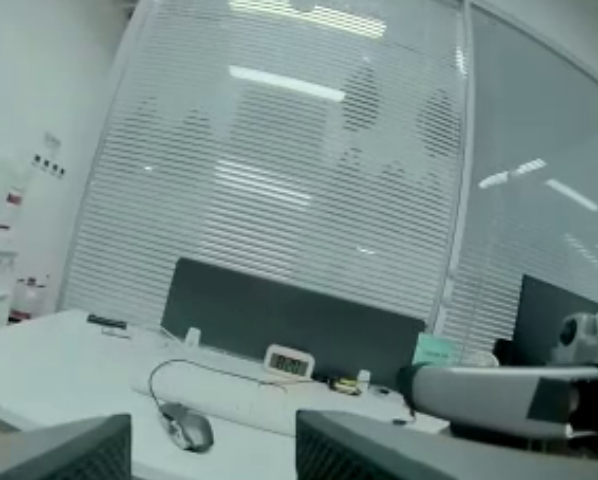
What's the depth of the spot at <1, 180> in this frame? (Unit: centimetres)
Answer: Around 143.4 centimetres.
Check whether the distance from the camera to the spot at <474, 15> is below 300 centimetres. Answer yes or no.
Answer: yes
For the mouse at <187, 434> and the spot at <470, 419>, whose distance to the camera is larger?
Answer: The farther one is the mouse at <187, 434>.
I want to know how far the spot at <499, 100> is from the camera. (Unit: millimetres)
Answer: Roughly 1233 millimetres from the viewpoint.
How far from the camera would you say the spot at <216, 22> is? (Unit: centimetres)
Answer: The depth is 105.6 centimetres.
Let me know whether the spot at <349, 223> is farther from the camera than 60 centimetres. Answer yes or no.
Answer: yes
